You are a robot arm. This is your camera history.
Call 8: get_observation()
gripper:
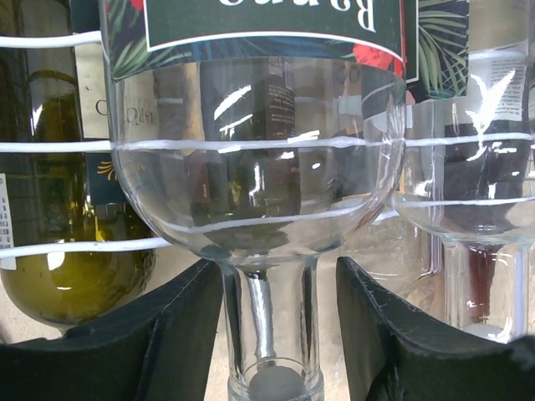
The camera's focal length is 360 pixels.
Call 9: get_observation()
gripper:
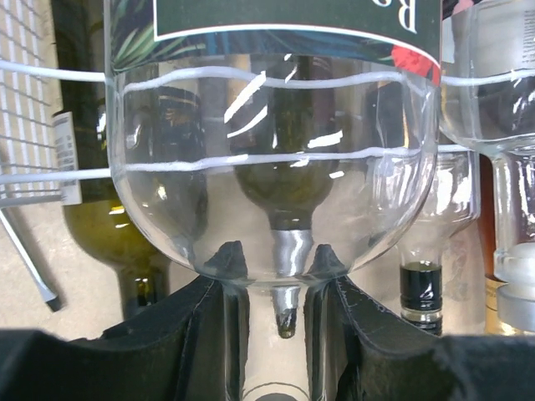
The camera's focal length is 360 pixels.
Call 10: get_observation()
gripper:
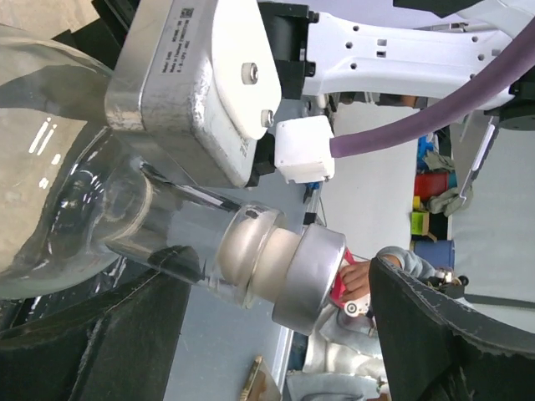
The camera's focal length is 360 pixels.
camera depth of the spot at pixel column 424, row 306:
8.6 centimeters.
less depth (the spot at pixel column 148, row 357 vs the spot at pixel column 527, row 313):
The spot at pixel column 148, row 357.
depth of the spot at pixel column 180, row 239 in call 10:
10.9 centimeters.
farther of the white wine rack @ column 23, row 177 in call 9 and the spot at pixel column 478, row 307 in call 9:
The spot at pixel column 478, row 307 in call 9.
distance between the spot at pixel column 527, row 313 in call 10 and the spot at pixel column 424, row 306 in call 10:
280.2 centimeters.
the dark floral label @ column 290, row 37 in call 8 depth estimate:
7.8 centimeters.
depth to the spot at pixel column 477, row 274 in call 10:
236.9 centimeters.
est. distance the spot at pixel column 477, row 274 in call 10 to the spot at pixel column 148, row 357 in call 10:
274.7 centimeters.
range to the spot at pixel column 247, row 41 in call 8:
7.9 centimeters.
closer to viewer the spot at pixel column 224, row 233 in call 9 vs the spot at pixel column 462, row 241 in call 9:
The spot at pixel column 224, row 233 in call 9.
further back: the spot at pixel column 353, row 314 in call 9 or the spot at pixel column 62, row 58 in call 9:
The spot at pixel column 62, row 58 in call 9.
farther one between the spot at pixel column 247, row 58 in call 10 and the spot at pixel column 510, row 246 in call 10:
The spot at pixel column 510, row 246 in call 10.
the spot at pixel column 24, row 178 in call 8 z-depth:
17.6 centimeters.
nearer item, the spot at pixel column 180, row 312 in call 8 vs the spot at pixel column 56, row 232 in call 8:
The spot at pixel column 180, row 312 in call 8.
